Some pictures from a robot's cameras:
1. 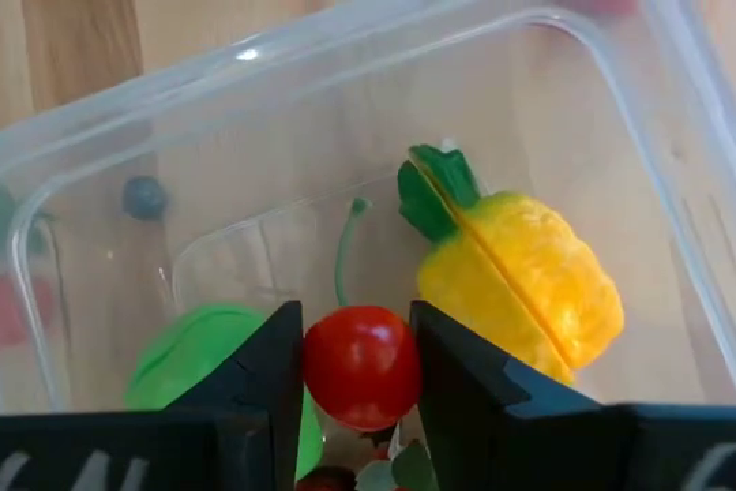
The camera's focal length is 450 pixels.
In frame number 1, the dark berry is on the left.
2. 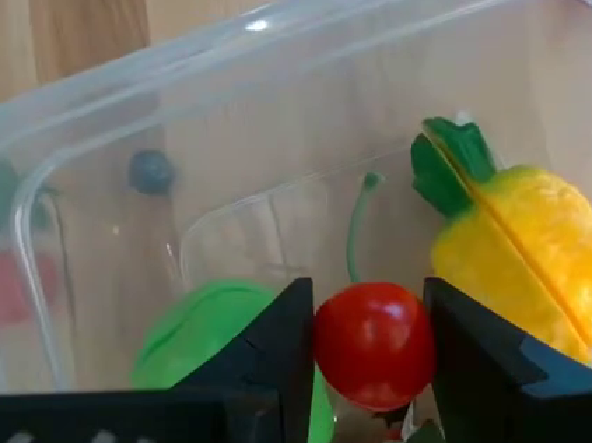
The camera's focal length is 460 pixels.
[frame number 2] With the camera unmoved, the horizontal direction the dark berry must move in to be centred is right.
